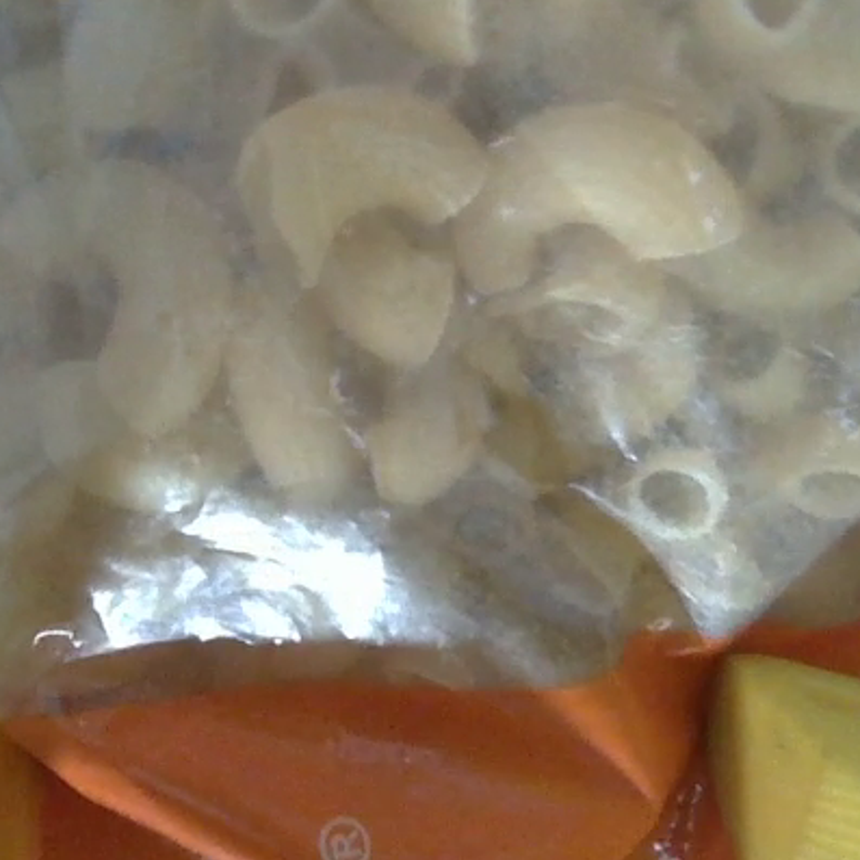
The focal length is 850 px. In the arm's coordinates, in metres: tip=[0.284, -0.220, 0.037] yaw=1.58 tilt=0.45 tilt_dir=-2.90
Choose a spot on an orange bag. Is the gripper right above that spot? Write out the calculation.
Orange bag: at (341, 791)
Spot straight below the gripper: (376, 703)
Error right in the picture ≈ -0.001 m
Error up in the picture ≈ 0.001 m
Picture right, in the arm's axes = (cos(yaw), sin(yaw)) = (cos(1.58), sin(1.58)) = (-0.009, 1.000)
Picture up, in the arm's axes = (-sin(yaw), cos(yaw)) = (-1.000, -0.009)
Move = error right × picture right + error up × picture up = -0.001 × (-0.009, 1.000) + 0.001 × (-1.000, -0.009) = (-0.001, -0.001) m
Goal = tip + move = (0.284, -0.220) + (-0.001, -0.001) = (0.283, -0.221) m
Distance to move = √((-0.001)² + (-0.001)²) = 0.001 m
Lined up (within 0.02 m)? 0.001 < 0.02, so yes
